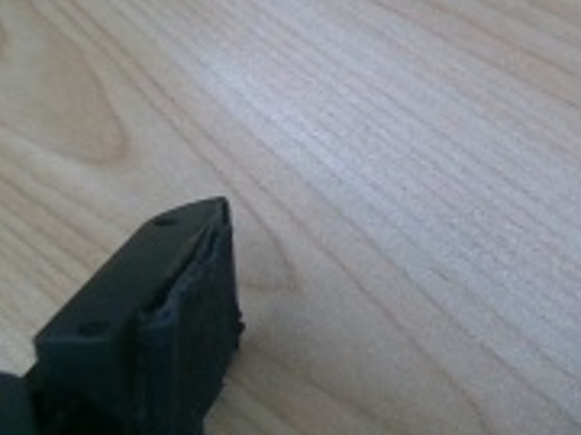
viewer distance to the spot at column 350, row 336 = 0.11 meters
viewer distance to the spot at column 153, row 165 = 0.13 meters
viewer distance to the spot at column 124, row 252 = 0.08 meters
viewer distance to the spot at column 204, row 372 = 0.08 meters
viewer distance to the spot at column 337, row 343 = 0.11 meters
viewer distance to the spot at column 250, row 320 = 0.11 meters
